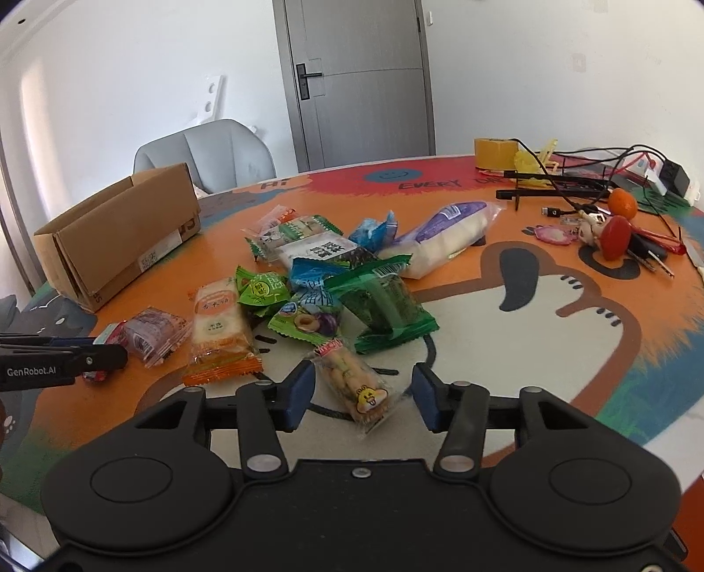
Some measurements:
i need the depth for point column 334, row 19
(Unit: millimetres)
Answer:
The depth is 1424 millimetres.
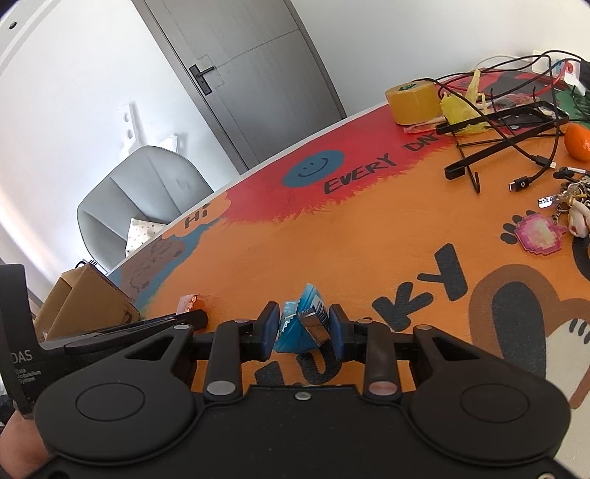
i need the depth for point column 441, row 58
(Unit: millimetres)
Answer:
The depth is 621 millimetres.
